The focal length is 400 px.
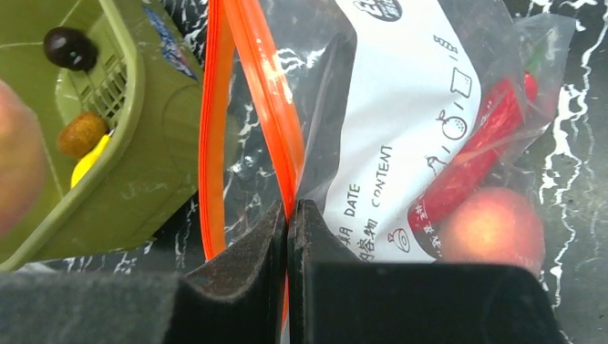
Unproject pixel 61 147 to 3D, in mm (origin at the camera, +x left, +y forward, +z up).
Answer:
(316, 517, 32)

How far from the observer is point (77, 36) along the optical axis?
1.822 feet

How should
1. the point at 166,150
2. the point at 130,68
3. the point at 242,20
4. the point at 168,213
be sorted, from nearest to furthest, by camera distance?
1. the point at 242,20
2. the point at 130,68
3. the point at 166,150
4. the point at 168,213

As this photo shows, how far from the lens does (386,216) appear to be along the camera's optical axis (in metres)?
0.149

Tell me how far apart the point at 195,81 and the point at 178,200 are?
0.428 feet

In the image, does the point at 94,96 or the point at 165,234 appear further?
the point at 94,96

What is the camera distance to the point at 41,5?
54.3cm

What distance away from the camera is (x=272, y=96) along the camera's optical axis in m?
0.118

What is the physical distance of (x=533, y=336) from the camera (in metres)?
0.031

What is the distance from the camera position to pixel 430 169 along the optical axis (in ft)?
0.506

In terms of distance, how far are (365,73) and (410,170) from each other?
41mm

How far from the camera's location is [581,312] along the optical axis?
288 millimetres

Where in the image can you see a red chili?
(484, 144)

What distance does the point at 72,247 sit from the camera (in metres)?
0.392

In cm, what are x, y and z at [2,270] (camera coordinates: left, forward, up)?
(26.6, 35.3, -8.7)

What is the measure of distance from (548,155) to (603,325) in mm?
129

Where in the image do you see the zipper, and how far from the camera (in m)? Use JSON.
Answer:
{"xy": [265, 89], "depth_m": 0.118}

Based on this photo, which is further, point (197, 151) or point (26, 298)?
point (197, 151)

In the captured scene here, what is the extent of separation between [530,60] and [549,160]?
0.275 feet

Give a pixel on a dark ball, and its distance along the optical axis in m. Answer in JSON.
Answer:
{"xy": [70, 48], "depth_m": 0.553}
